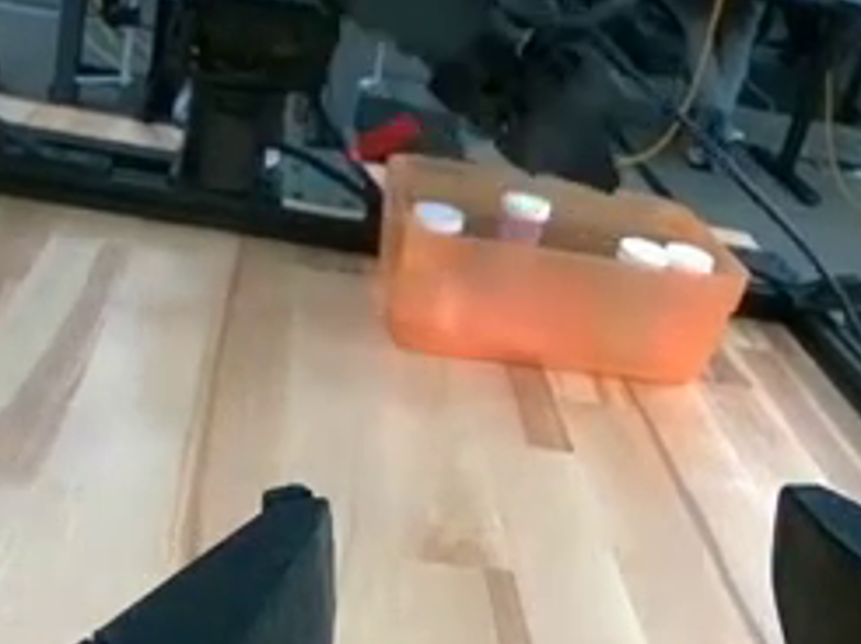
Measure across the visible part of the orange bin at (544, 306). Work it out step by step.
True size ≈ 18.2 cm
Opposite edges: (385, 249), (738, 299)
Size in pixels = √((738 - 385)² + (299 - 249)²) = 357 px
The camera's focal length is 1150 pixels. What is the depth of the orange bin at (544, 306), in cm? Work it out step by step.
Distance from the camera = focal length × true size / size in pixels = 1150 × 18.2 / 357 = 58.6 cm
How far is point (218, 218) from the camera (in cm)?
65.8
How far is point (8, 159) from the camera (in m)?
0.636
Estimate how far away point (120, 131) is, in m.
0.751
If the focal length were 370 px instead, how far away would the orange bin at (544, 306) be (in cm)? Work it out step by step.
Distance from the camera = focal length × true size / size in pixels = 370 × 18.2 / 357 = 18.9 cm
